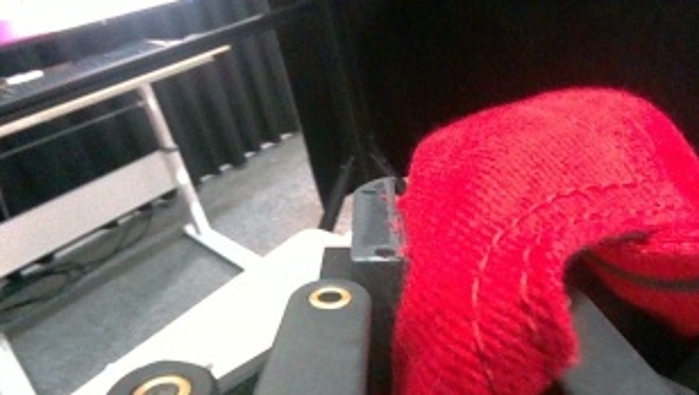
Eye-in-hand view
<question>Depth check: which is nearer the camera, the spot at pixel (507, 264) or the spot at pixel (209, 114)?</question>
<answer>The spot at pixel (507, 264)</answer>
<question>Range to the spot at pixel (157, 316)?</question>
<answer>Approx. 1.60 metres</answer>
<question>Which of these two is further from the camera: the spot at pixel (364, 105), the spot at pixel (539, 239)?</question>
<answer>The spot at pixel (364, 105)</answer>
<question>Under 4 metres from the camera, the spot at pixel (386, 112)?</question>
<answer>Yes</answer>
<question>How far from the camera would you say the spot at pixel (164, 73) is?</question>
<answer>Approx. 1.27 metres</answer>
